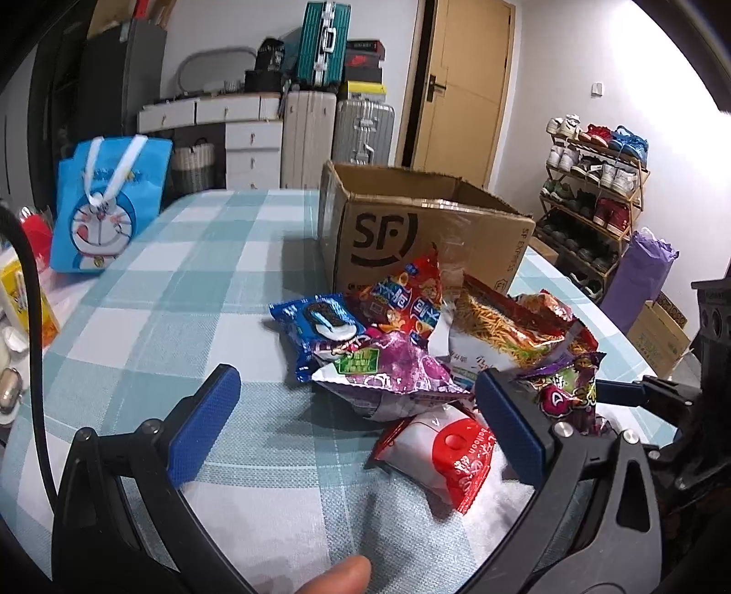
### Find the distance between the blue-and-white checked tablecloth at [183, 283] and the camera. Measure in centimetres. Format: JSON
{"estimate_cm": 32.1}

### What distance is the open brown cardboard box at [425, 233] from the camera at (centimetres)? Format: JSON
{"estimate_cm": 28.7}

### Depth of the spot at pixel [334, 198] from the viewer (centimetres)? Format: JSON
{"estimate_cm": 29.7}

### Camera-to-spot at pixel [370, 98] range (centimetres)? Format: JSON
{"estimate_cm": 172.1}

### Work out how far the spot at pixel [468, 370] is from the camera's viewpoint. Measure in centimetres. Format: JSON
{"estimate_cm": 18.6}

### i need the depth for the spot at pixel [470, 107]
Measure in centimetres. Format: JSON
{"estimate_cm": 220.9}

### Between the spot at pixel [392, 175] and the spot at pixel [421, 83], which is nearer the lens? Format: JSON
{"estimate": "spot at pixel [392, 175]"}

